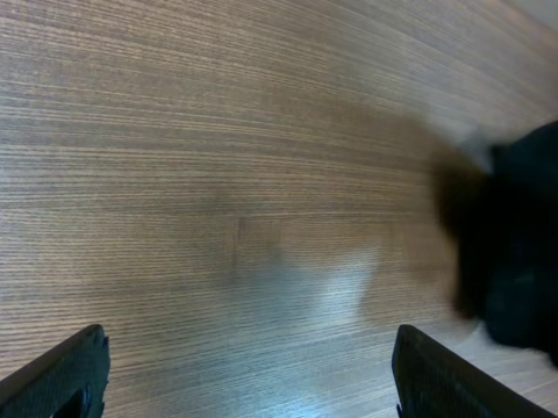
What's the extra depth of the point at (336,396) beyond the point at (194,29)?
approximately 78 mm
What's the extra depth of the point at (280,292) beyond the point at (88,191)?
approximately 80 mm
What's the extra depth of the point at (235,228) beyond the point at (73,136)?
approximately 62 mm
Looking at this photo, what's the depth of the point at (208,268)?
approximately 262 mm
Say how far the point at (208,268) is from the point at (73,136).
approximately 121 mm
